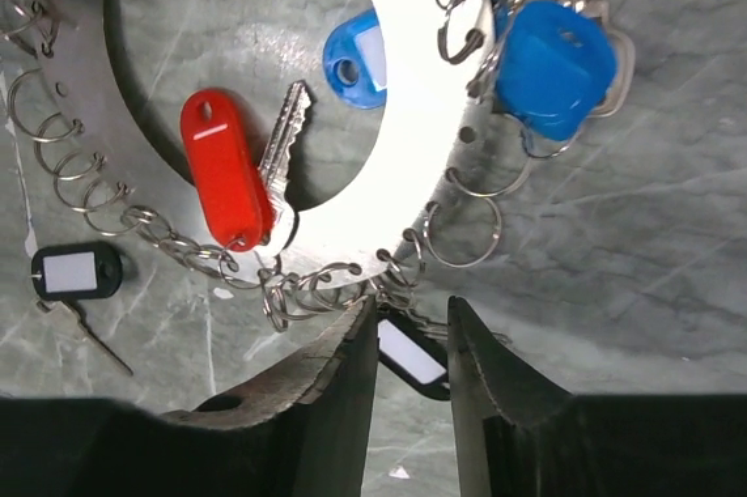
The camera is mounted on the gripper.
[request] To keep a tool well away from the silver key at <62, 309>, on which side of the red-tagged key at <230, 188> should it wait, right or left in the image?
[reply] right
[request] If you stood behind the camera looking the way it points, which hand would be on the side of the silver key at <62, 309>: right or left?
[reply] left
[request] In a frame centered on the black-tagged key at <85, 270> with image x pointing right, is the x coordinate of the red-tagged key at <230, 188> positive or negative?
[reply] positive
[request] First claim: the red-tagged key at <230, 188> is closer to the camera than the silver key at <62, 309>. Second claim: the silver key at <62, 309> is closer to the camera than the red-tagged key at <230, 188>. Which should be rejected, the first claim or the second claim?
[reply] the second claim
